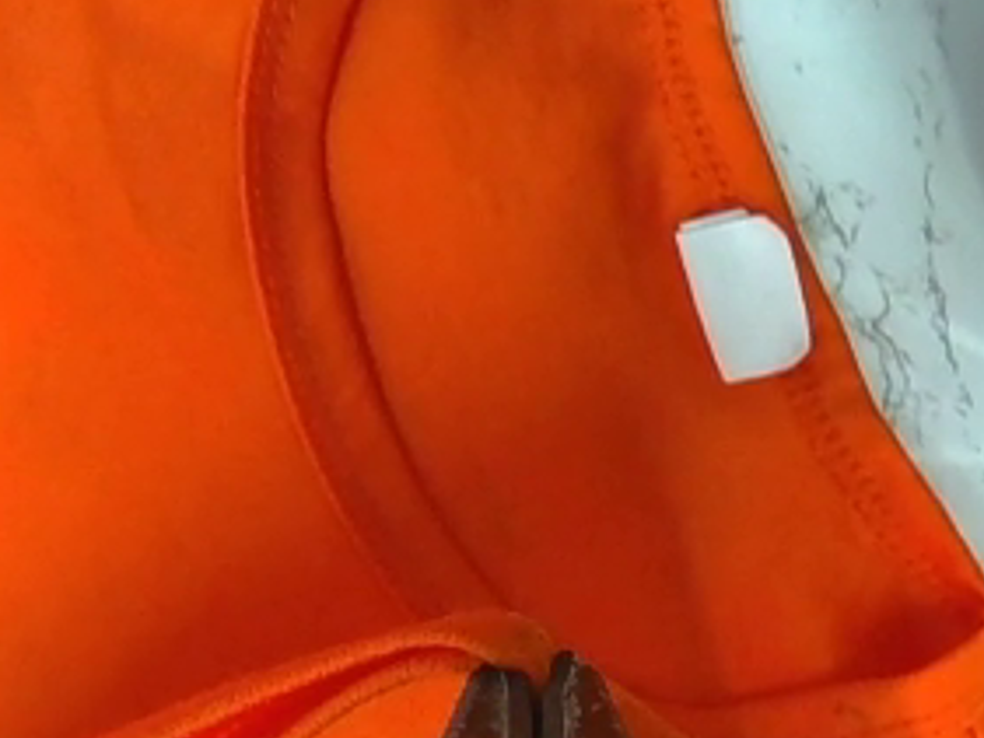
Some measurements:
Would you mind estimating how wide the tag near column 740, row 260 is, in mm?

16 mm.

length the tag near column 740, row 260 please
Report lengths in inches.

1.1 in.

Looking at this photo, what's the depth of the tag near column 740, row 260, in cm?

21.7 cm.

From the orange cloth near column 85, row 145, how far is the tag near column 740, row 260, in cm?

10.9 cm.

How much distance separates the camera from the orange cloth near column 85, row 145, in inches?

8.9 in.

